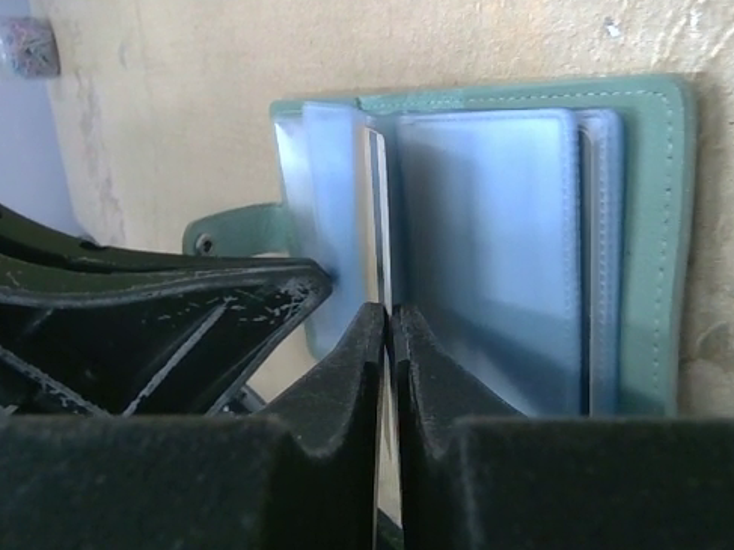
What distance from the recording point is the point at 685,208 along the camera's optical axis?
10.1cm

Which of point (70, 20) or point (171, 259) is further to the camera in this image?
point (70, 20)

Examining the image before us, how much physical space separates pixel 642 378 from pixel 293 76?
157 millimetres

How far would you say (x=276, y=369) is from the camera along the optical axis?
296 mm

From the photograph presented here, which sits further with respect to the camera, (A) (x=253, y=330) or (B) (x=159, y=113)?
(B) (x=159, y=113)

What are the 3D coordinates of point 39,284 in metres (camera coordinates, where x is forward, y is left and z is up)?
(0.174, 0.094, -0.002)

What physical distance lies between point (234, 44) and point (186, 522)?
0.803 ft

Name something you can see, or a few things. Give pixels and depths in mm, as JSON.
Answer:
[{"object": "card", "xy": [377, 196], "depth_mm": 159}]

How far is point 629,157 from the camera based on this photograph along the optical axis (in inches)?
4.21

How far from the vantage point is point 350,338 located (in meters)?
0.115

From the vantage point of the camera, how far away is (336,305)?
204mm

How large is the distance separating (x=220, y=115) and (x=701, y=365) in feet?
0.752

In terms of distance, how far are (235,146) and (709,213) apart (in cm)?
21.2

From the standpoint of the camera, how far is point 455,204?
0.141m

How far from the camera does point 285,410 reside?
0.082 m

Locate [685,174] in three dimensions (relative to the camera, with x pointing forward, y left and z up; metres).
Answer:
(0.099, -0.055, 0.017)

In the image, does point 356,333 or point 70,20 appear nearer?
point 356,333

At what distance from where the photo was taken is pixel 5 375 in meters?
0.170
